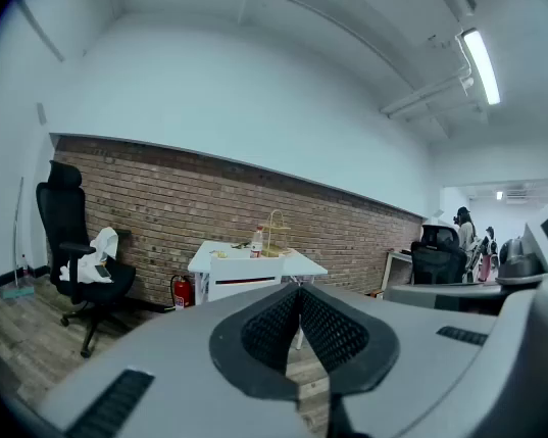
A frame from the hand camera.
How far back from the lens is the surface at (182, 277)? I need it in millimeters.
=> Approximately 1151 mm.
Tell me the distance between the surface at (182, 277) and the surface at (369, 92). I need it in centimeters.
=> It comes to 298 cm.
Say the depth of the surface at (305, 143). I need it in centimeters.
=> Around 128 cm.
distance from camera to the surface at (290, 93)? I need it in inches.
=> 47 in from the camera.
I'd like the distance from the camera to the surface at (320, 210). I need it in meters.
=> Roughly 1.52 m from the viewpoint.
